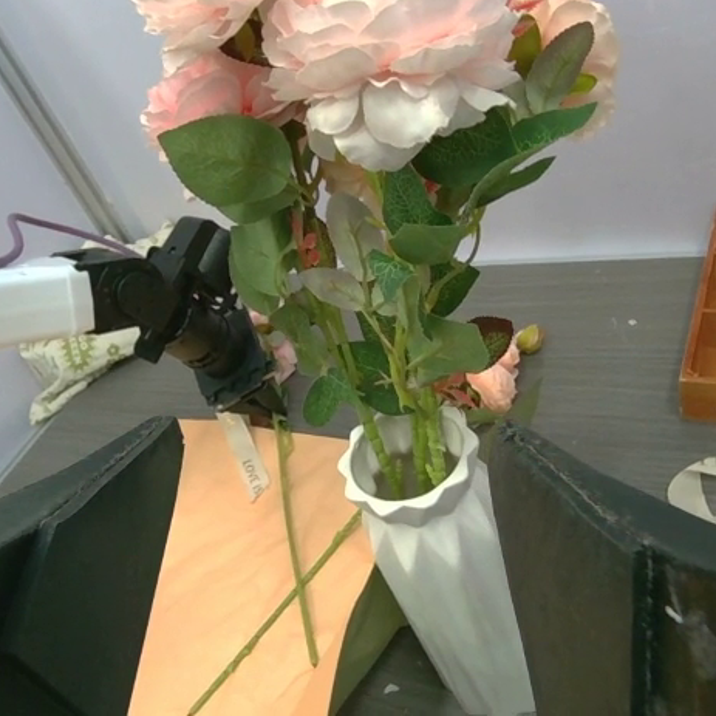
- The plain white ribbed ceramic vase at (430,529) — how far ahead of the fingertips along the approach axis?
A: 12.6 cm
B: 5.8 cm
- B
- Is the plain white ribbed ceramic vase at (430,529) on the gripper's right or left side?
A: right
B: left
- A
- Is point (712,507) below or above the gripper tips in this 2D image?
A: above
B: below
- B
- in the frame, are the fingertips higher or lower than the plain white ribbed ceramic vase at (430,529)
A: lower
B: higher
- B
